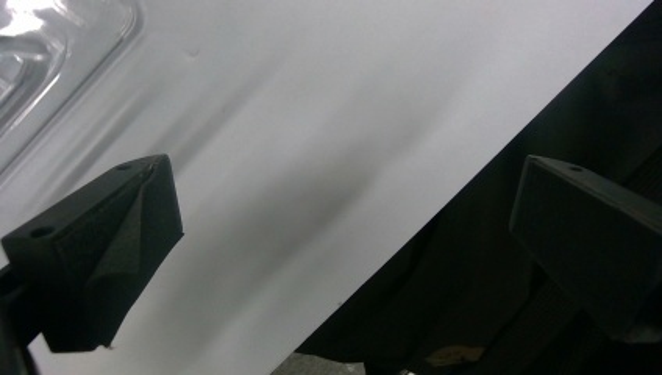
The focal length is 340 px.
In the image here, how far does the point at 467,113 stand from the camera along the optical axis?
0.555ft

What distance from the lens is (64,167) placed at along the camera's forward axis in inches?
6.12

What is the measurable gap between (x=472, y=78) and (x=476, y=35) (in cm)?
2.1

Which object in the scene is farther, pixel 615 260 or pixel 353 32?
pixel 353 32

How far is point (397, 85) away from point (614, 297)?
4.71 inches

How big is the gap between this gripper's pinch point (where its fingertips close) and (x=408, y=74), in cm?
7.9

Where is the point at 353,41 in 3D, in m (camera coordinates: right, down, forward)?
(0.010, -0.067, 0.154)

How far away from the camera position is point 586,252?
0.236ft

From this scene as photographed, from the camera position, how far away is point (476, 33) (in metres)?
0.165

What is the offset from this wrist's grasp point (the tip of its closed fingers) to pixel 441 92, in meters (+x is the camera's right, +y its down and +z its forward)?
(0.049, -0.042, 0.057)

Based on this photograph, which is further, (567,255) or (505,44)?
(505,44)

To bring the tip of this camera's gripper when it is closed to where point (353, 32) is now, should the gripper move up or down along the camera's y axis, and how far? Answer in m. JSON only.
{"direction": "up", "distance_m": 0.066}

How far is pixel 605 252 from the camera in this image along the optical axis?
68 millimetres

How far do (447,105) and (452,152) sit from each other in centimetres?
2.3

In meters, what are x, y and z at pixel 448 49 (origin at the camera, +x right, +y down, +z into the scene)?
(0.057, -0.067, 0.163)

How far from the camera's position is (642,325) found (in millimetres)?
64

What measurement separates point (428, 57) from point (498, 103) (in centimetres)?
4.5

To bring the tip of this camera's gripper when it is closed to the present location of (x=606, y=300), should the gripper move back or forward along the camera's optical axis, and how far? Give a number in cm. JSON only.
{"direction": "back", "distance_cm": 3.9}

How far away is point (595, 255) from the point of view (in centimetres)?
7.0

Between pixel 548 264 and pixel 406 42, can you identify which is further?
pixel 406 42

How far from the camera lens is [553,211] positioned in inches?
3.12

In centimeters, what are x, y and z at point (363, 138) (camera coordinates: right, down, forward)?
(1.5, -2.4, 16.3)

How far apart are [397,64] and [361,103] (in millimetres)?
25

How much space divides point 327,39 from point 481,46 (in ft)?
0.254

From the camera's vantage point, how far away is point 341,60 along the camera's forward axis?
155mm
